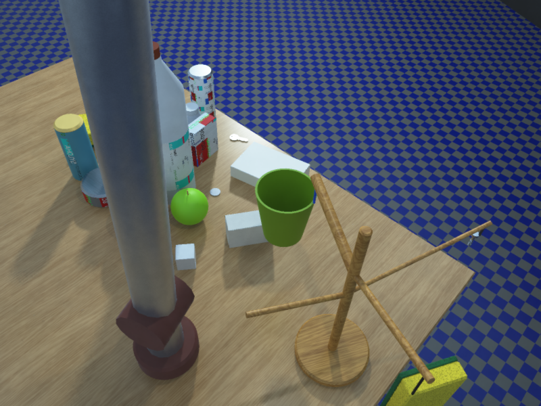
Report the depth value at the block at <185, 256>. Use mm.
approximately 789 mm
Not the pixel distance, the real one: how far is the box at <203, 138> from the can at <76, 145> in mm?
approximately 240 mm
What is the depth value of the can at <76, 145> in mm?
approximately 872 mm
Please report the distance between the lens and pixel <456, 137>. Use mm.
approximately 2576 mm
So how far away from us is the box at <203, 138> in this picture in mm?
approximately 951 mm
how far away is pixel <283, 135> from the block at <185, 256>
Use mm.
approximately 1819 mm
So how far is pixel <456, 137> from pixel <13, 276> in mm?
approximately 2359 mm
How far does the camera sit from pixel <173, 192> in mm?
approximately 885 mm
